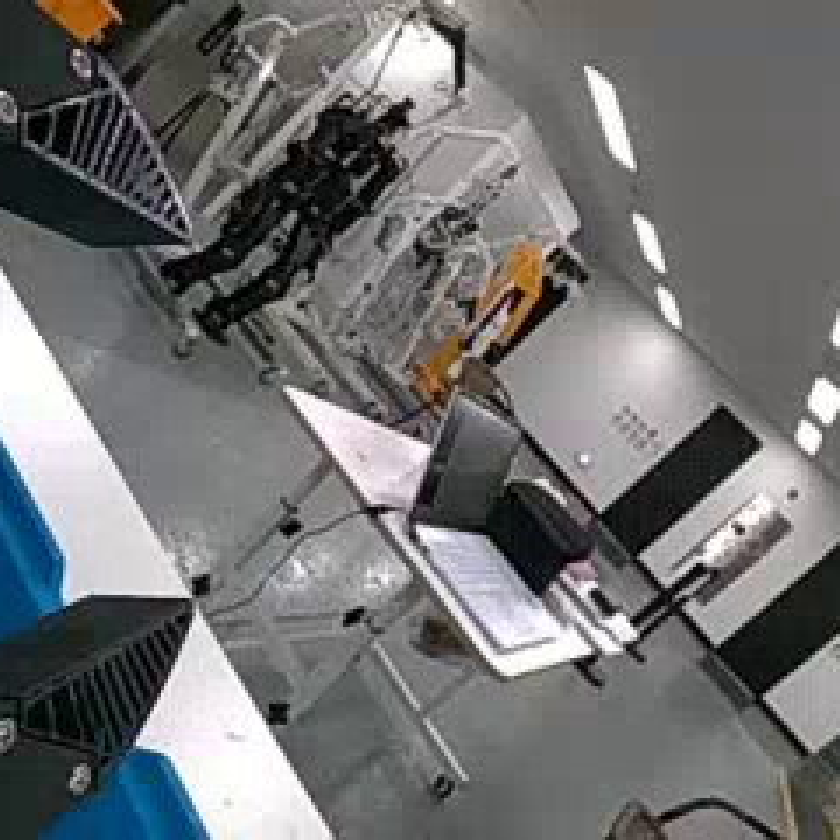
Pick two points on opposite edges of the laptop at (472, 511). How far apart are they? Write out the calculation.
True size ~ 36.7 cm
Opposite edges: (451, 412), (502, 648)
Size in the image = sqrt((502 - 451)**2 + (648 - 412)**2) = 241 px
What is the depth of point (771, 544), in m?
8.104
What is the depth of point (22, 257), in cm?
265.8
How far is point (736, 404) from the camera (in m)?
8.007
